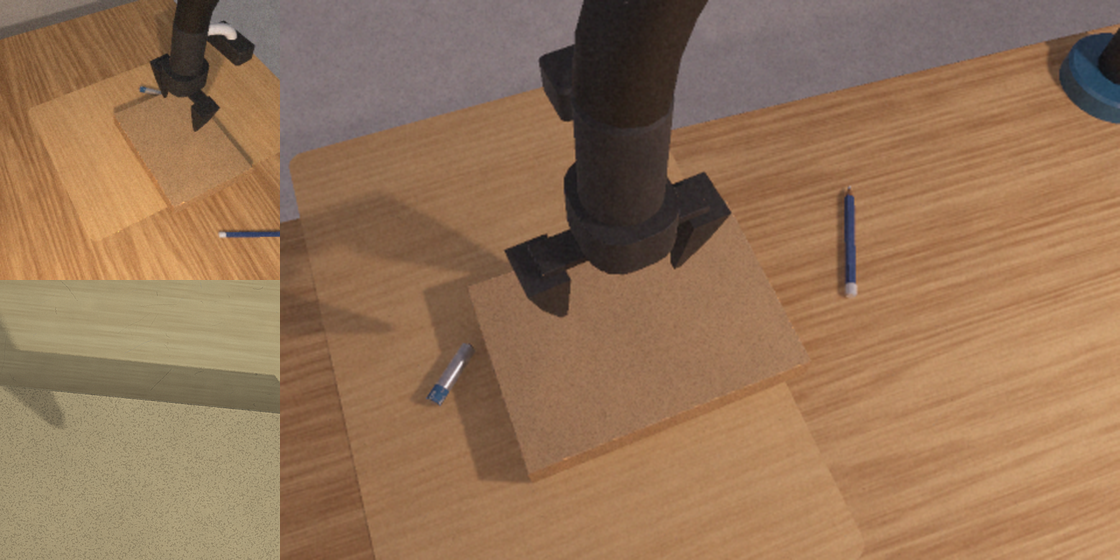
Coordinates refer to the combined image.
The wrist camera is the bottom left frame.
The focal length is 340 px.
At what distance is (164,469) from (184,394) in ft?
0.16

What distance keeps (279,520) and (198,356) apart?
9.6 centimetres

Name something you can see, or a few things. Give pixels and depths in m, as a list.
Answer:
- box (129, 481): 0.167 m

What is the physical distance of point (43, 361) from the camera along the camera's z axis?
0.19 metres

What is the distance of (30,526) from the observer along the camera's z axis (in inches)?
6.58

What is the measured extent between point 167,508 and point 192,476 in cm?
2.0

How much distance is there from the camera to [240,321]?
19.2cm

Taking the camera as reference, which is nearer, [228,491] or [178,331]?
[228,491]

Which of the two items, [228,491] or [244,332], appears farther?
[244,332]

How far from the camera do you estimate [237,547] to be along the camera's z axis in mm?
166

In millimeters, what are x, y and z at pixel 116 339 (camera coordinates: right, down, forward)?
(-13, -46, 193)

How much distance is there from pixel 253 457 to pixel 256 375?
5.1 centimetres

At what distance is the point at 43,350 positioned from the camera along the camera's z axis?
7.61 inches

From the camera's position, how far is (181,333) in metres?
0.19

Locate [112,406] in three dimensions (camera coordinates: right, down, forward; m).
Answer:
(-0.014, -0.006, 0.168)

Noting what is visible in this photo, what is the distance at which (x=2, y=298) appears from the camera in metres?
0.19

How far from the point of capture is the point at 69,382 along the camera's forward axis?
7.59 inches
